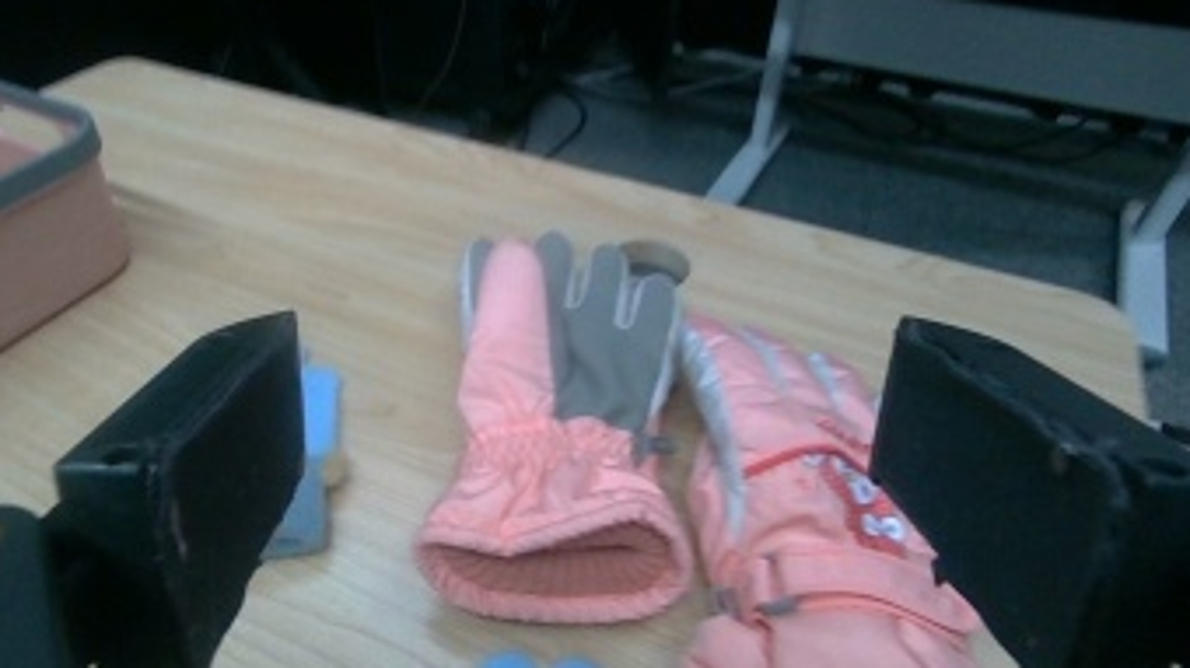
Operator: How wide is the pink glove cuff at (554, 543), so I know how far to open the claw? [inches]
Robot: 3.4 in
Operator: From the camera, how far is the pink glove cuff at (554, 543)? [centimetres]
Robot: 26.2 cm
